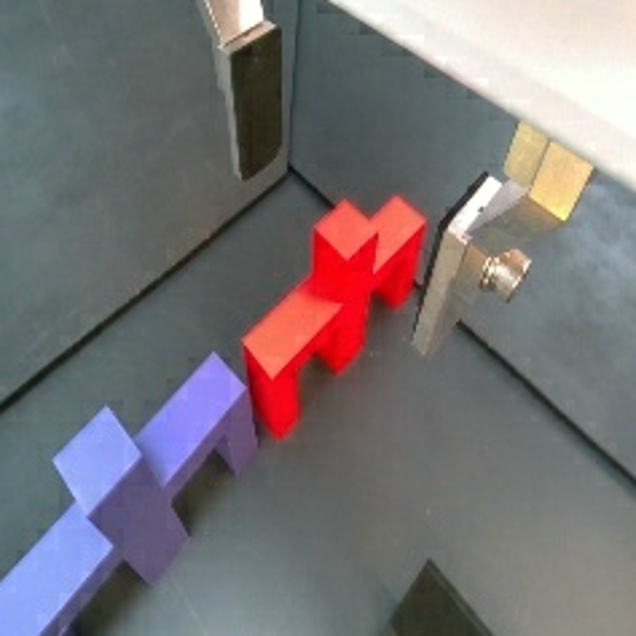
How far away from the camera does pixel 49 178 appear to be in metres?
0.32

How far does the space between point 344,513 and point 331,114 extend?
28.6 cm

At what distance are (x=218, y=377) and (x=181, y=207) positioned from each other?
17.0 cm

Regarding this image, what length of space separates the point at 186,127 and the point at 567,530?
0.38 metres

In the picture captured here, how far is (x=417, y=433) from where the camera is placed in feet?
1.03

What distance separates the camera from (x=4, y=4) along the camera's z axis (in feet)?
0.97

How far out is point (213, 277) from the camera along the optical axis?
380 millimetres

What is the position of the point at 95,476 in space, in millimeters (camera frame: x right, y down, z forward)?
(-103, 55, 191)

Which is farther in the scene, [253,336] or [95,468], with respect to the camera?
[253,336]

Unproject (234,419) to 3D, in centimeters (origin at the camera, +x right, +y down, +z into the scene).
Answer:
(-5.1, 4.7, 25.7)

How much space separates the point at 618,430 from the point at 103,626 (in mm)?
359

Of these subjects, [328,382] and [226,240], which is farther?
[226,240]

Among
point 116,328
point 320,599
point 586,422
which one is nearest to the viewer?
point 320,599

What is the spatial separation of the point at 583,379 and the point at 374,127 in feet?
0.78

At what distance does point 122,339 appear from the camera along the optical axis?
1.137 feet

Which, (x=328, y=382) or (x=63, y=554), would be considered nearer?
(x=63, y=554)

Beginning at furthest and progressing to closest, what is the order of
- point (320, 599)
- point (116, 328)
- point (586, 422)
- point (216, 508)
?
1. point (116, 328)
2. point (586, 422)
3. point (216, 508)
4. point (320, 599)

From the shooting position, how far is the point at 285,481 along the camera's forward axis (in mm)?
296

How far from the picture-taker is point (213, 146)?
1.281 feet

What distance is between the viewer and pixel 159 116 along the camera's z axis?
1.184 ft

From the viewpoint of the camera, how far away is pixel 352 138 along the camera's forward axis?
16.04 inches

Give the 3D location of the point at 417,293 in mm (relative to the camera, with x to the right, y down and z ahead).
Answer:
(88, -16, 376)

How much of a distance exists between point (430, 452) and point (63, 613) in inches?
9.26
